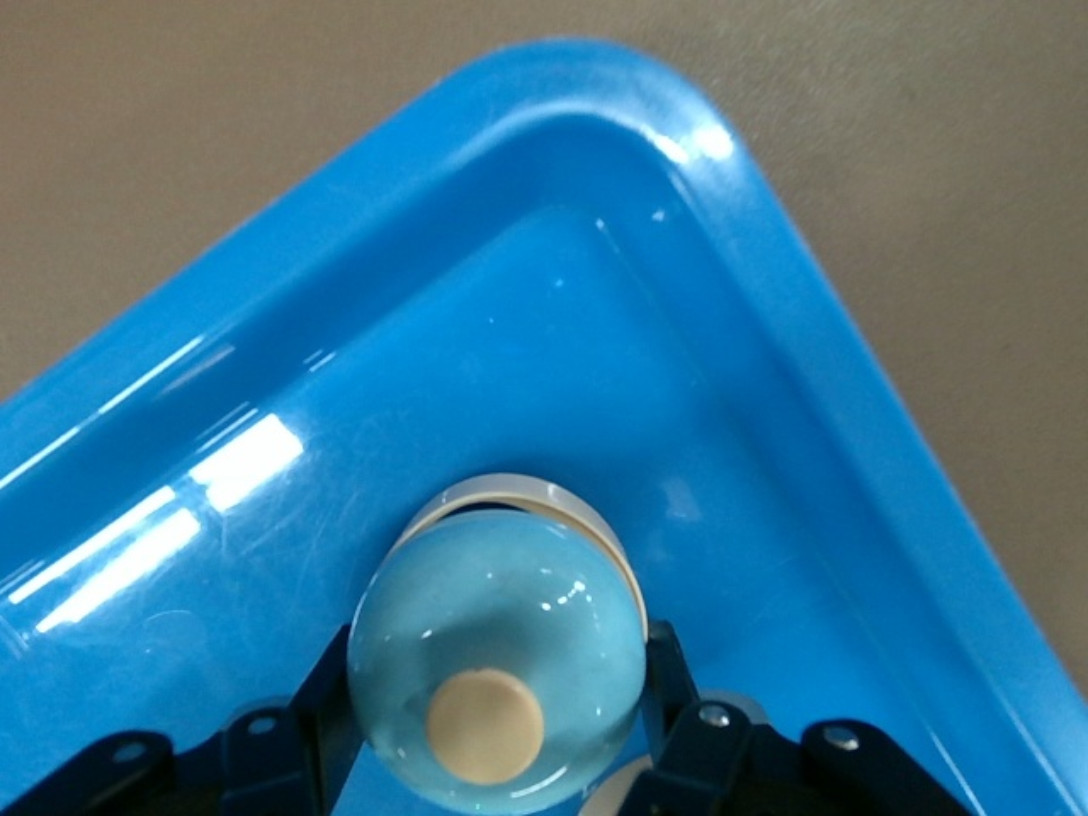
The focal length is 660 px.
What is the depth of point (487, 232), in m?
0.142
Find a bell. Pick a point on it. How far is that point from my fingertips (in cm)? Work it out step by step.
Where the fingertips would meet: at (504, 650), depth ~ 16.4 cm
Bell: at (497, 672), depth ~ 10.9 cm
Ahead = object depth - fingertip depth = 10.9 - 16.4 = -5.5 cm
Right of the fingertips ~ 0.2 cm
Down from the fingertips ~ -1.6 cm
Distance = sqrt(ahead**2 + right**2 + down**2) = sqrt((-5.5)**2 + 0.2**2 + (-1.6)**2) = 5.7 cm
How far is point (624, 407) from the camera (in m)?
0.154
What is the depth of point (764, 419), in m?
0.143
